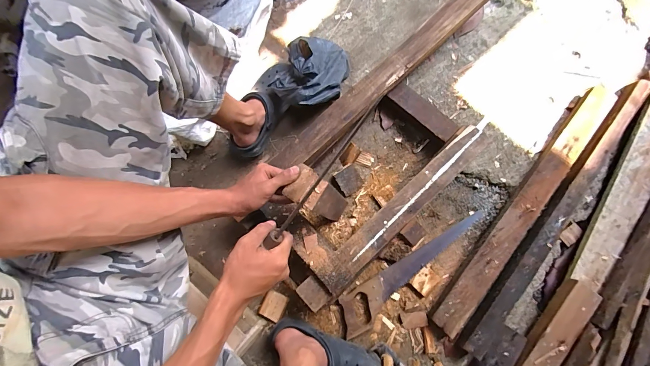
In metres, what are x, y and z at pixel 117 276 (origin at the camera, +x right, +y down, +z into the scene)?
(-0.273, 0.123, 0.395)

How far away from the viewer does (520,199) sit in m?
0.722

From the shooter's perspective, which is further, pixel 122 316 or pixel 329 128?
pixel 329 128

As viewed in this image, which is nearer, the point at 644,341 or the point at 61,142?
the point at 61,142

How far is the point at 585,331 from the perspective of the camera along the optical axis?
2.096 ft

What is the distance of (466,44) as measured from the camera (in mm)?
869

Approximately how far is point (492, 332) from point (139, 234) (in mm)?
698

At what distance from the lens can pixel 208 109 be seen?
55.3 cm

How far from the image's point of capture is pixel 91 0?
1.029 feet

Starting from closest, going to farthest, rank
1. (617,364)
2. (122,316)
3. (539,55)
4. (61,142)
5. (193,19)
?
(61,142) < (122,316) < (193,19) < (617,364) < (539,55)

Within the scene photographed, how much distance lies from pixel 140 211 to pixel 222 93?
29.5 centimetres

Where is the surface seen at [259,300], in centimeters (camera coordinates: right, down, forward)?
(-16.1, 29.1, 74.2)

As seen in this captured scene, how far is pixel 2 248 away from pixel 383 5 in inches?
38.90

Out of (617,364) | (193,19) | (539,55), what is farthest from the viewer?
(539,55)

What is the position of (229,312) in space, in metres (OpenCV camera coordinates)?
(-0.119, 0.160, 0.372)

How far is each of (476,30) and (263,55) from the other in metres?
0.626

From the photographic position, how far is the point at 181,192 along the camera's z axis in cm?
41.6

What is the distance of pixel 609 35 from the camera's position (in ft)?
2.907

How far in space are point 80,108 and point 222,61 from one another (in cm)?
25.2

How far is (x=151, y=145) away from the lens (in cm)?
40.4

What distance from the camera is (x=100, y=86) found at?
0.340 metres

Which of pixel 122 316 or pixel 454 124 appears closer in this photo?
pixel 122 316

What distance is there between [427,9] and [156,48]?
839mm
